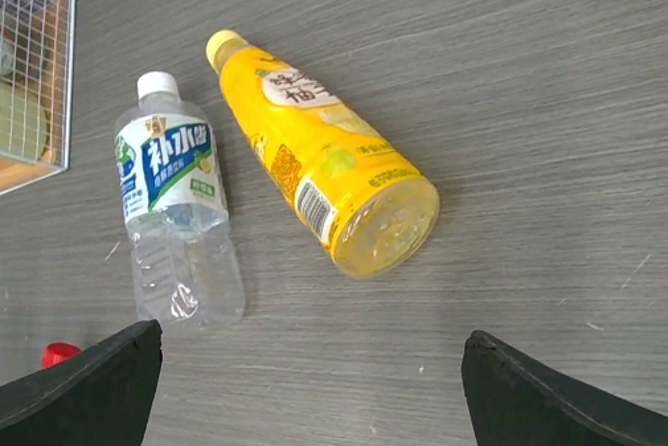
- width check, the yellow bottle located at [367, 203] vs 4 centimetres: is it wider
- Yep
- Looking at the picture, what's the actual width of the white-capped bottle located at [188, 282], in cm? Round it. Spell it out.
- Seven centimetres
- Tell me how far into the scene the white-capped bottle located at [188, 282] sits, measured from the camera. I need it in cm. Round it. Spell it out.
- Thirty-four centimetres
